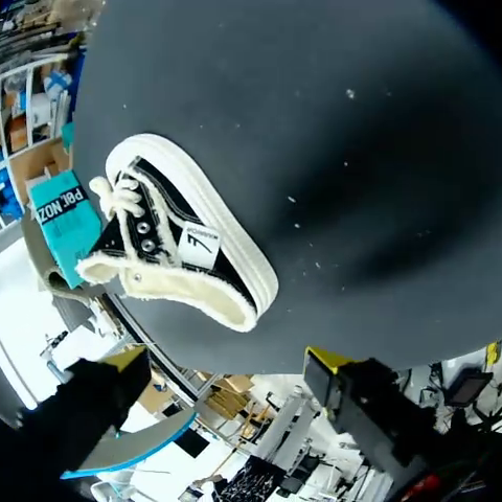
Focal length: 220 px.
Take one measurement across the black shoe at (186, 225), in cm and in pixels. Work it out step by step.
Physical size ≈ 13.8 cm
Opposite edges: (163, 299), (204, 174)
Size in pixels = √((204 − 163)² + (299 − 174)²) = 132 px
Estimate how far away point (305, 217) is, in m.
0.16
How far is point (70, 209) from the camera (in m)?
0.44
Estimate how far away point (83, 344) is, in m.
2.47
